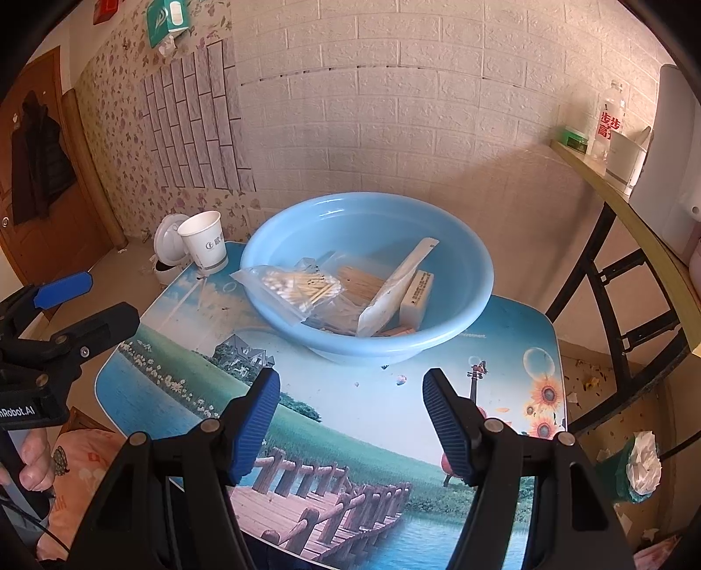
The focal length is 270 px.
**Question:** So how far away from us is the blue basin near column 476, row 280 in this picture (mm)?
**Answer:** The blue basin near column 476, row 280 lies at roughly 236 mm from the camera.

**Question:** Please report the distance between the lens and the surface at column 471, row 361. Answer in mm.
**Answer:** In this image, the depth of the surface at column 471, row 361 is roughly 273 mm.

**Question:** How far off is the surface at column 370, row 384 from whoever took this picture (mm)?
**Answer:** In camera coordinates, the surface at column 370, row 384 has a depth of 259 mm.

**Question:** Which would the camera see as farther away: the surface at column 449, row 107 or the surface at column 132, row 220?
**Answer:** Seen from the camera, of the surface at column 449, row 107 and the surface at column 132, row 220 the further one is the surface at column 132, row 220.

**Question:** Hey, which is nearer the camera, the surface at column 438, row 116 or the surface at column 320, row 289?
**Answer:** The nearer to the camera, of the surface at column 438, row 116 and the surface at column 320, row 289, is the surface at column 320, row 289.

